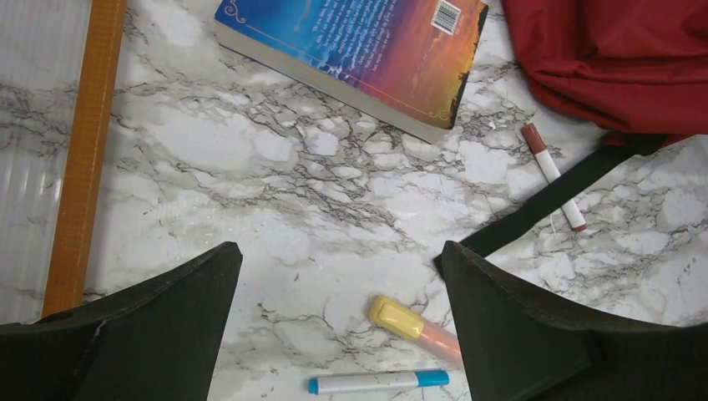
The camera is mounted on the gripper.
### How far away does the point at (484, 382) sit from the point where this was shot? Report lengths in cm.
10.3

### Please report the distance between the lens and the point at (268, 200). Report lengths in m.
0.300

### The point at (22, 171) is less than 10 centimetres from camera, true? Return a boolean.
False

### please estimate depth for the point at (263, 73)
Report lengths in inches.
12.2

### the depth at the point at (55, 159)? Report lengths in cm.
26.1

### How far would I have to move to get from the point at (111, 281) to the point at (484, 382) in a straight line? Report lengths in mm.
273

